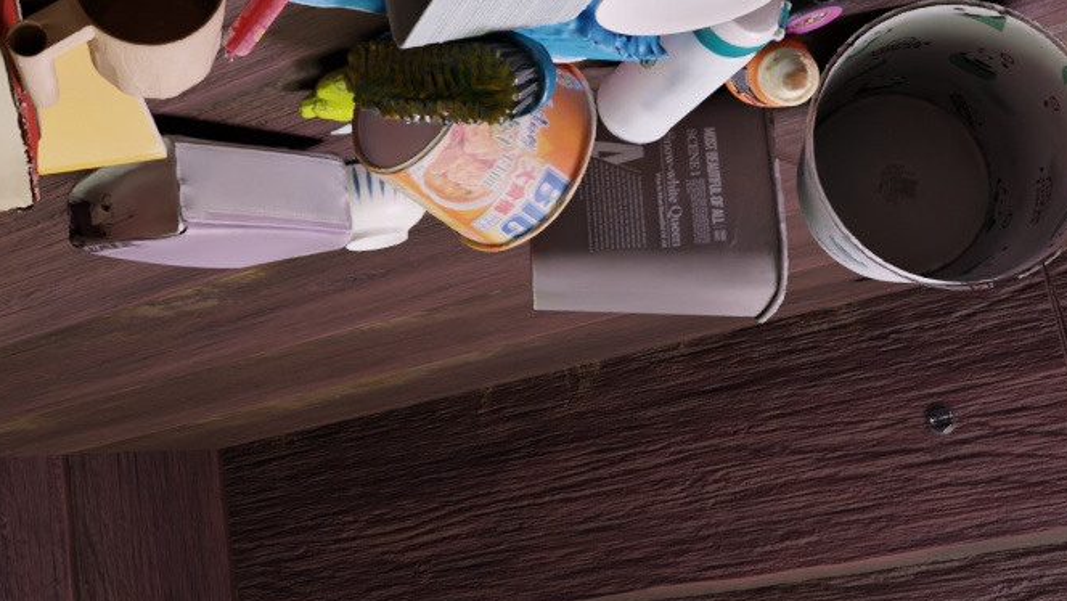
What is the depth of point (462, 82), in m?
0.857
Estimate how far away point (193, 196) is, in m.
1.175
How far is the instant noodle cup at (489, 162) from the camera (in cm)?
102.9
